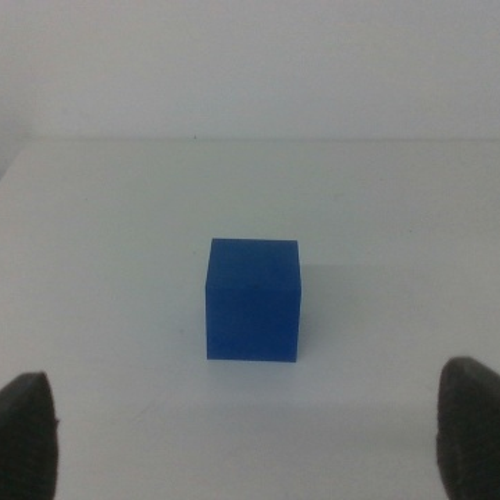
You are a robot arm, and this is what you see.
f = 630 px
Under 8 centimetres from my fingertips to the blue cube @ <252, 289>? no
